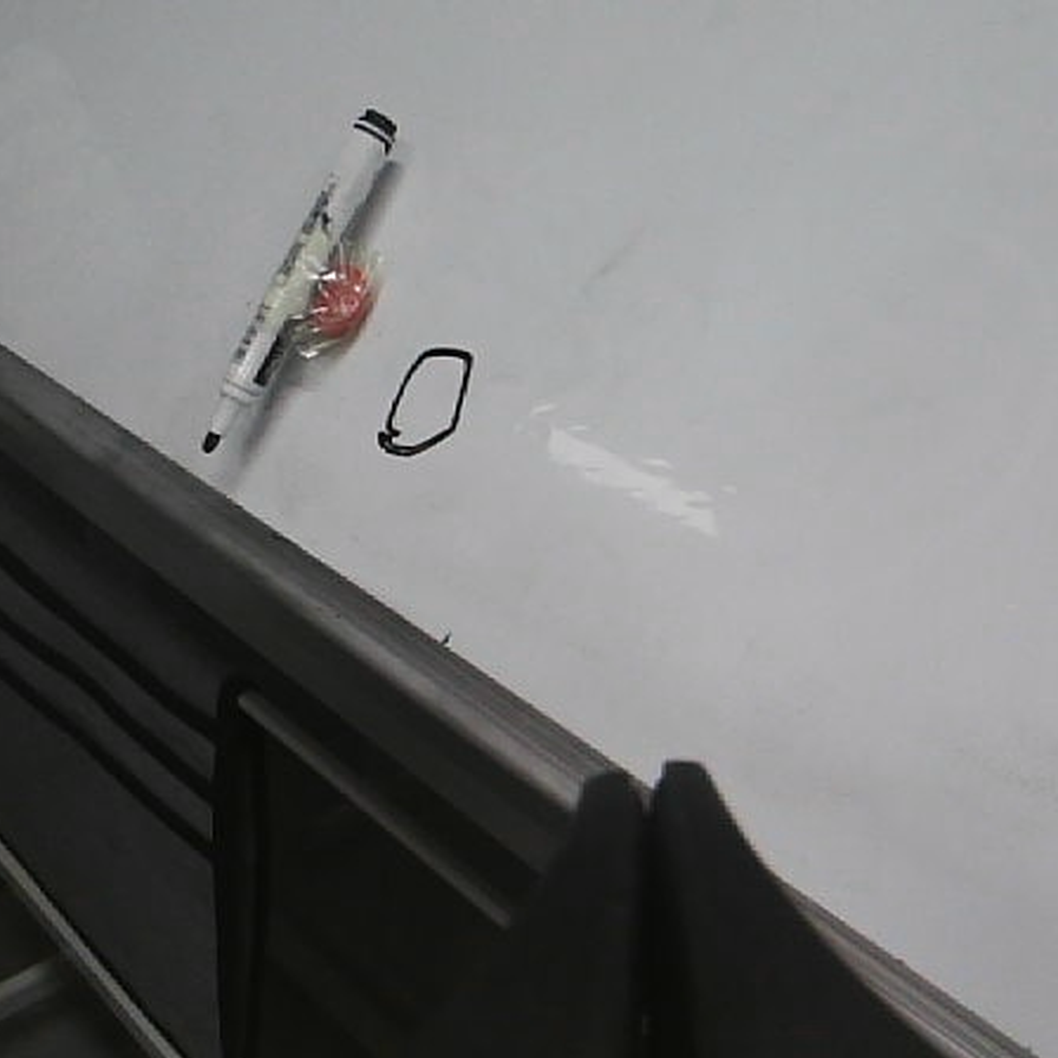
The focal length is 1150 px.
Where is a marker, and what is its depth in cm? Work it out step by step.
Position in the image: (256, 360)
Opposite edges: (207, 452), (383, 115)
Apparent size = sqrt((383 - 207)^2 + (452 - 115)^2) = 380 px
Physical size: about 13.8 cm
Distance from the camera = focal length * physical size / apparent size = 1150 * 13.8 / 380 = 41.8 cm
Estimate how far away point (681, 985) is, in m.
0.085
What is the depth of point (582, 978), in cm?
7.6
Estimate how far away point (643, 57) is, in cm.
39.4
